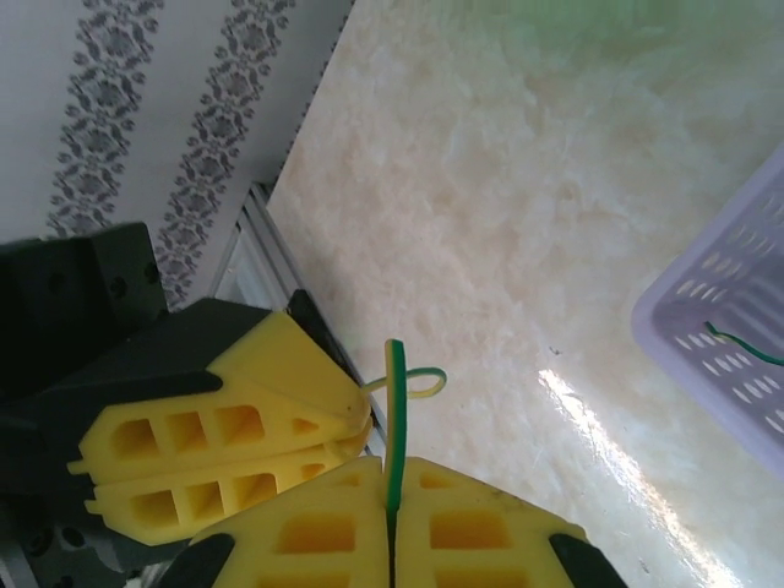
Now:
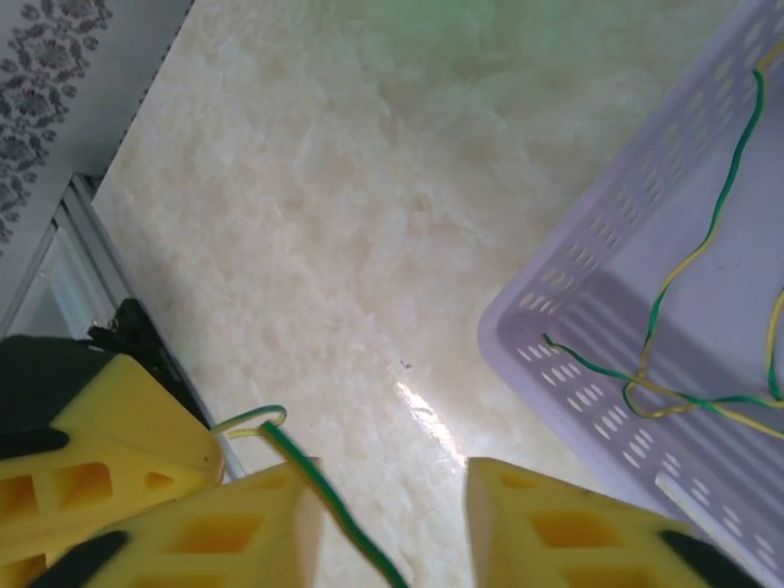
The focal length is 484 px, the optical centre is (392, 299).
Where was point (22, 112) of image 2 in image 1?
[215, 135]
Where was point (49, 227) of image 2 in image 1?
[234, 229]
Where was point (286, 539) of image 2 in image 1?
on the gripper
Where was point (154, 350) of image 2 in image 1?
[321, 334]
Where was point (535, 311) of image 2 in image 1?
[696, 299]
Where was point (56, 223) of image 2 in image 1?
[240, 226]
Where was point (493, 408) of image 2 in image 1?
[648, 397]
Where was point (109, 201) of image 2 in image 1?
[280, 204]
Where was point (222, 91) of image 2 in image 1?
[374, 98]
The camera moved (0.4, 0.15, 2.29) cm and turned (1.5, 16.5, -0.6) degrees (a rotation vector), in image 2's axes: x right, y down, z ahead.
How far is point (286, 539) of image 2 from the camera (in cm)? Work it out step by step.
In image 1: it moves with the camera, so can't triangulate
Depth ≈ 7.2 cm
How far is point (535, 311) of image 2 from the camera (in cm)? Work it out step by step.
In image 1: (696, 299)
Lens distortion: small
With the camera's turn undone = (696, 299) rotated by (-1.5, -16.5, 0.6) degrees = (527, 313)
Disparity in x = 527 - 535 = -8 px, too small to triangulate
Depth ≈ 23.9 cm
